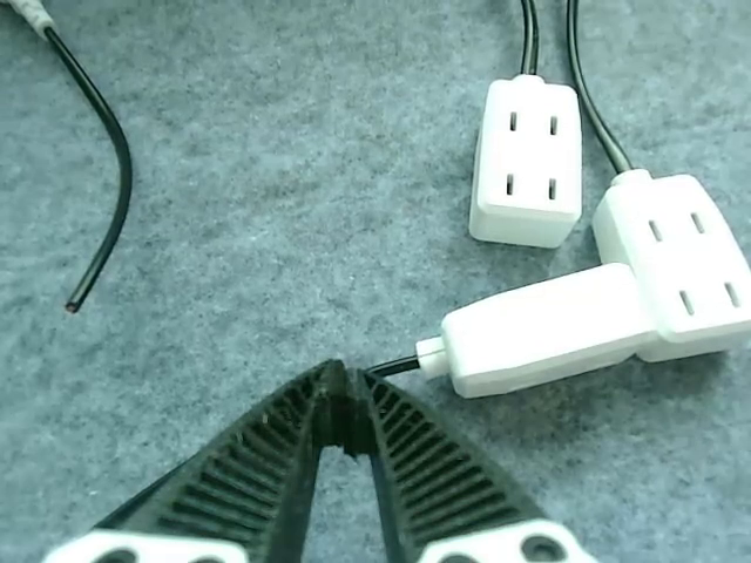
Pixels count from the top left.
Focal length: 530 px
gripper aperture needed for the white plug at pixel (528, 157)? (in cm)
3.1 cm.
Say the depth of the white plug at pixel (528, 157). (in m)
0.154 m.
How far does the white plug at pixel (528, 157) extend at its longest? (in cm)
5.4 cm.
